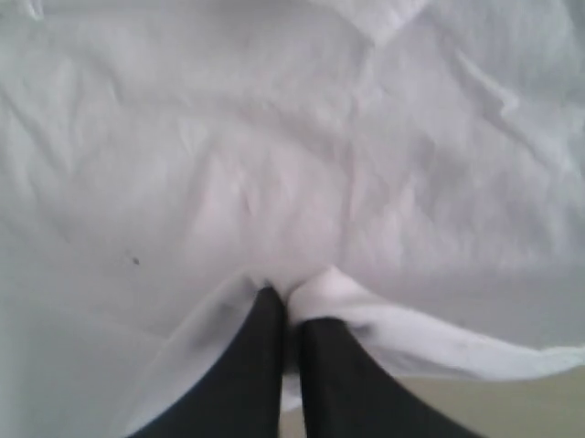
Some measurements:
The surface at 137,169 sits 10 inches from the camera.
The surface at 312,266 sits 9 inches from the camera.
The surface at 372,404 sits 3 inches from the camera.
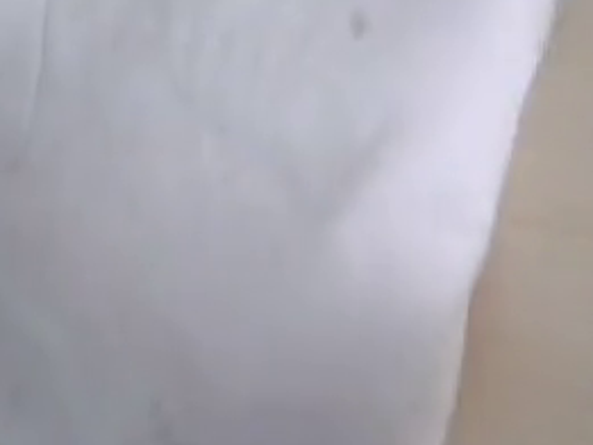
The surface at 382,180 sits 7 inches from the camera.
The surface at 248,126 sits 8 inches from the camera.
The surface at 312,232 sits 7 inches from the camera.
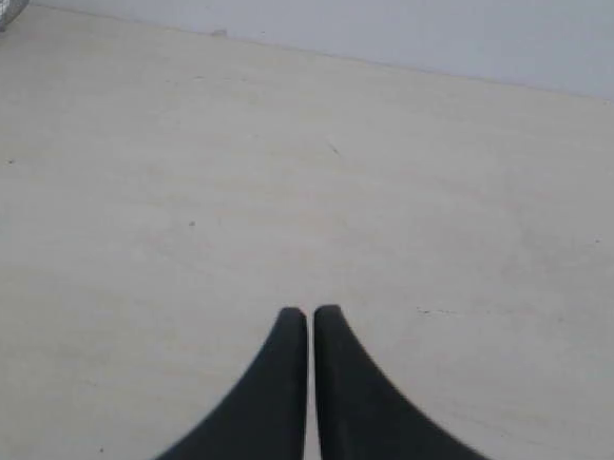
The surface at 391,315 sits 13 inches from the camera.
The surface at 424,59 sits 25 inches from the camera.
The surface at 494,177 sits 19 inches from the camera.
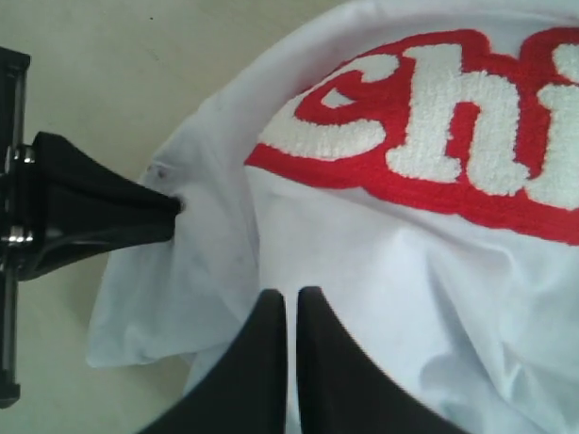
The surface at 142,168 sits 12 inches from the camera.
The surface at 175,79 sits 11 inches from the camera.
The surface at 41,374 sits 13 inches from the camera.
